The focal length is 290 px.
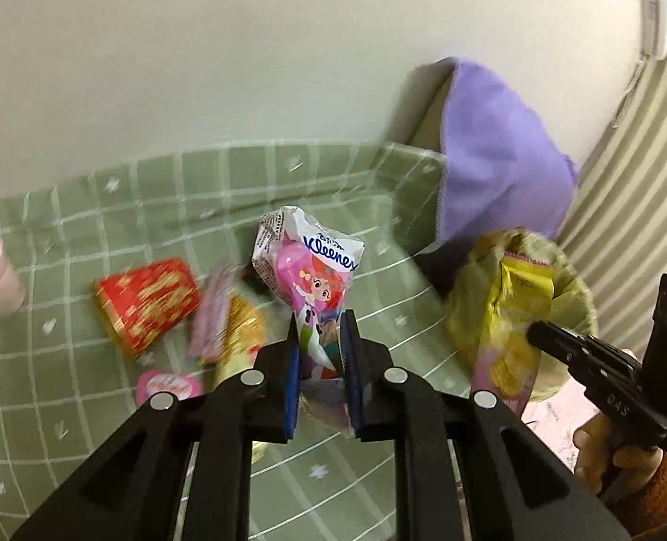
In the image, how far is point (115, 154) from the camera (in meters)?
0.210

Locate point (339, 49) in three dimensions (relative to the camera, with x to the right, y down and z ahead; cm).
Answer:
(0.9, -23.1, 24.3)

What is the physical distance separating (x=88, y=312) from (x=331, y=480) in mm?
267

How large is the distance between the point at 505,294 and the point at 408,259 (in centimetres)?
14.1

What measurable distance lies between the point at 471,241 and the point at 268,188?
12.52 inches

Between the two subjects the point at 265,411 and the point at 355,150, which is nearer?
the point at 265,411

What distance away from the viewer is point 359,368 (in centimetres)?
8.8

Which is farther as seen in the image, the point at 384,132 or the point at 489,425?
the point at 384,132

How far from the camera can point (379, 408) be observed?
0.074 meters

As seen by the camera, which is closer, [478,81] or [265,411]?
[265,411]

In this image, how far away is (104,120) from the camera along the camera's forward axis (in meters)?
0.178

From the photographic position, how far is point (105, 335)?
19.9 centimetres

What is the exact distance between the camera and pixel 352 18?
8.52 inches

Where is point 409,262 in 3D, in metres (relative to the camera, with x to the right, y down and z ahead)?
(0.101, -0.010, 0.382)

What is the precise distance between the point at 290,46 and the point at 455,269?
40.0 centimetres

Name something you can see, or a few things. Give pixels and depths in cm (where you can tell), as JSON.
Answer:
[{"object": "Kleenex tissue pack", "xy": [308, 272], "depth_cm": 11.8}, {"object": "pink heart-shaped lid", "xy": [169, 386], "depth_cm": 19.0}, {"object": "red-and-gold carton", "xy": [146, 310], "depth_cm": 18.6}, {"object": "green checked cloth", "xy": [85, 424]}]

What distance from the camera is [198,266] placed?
0.940 feet

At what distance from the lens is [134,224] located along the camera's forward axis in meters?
0.248
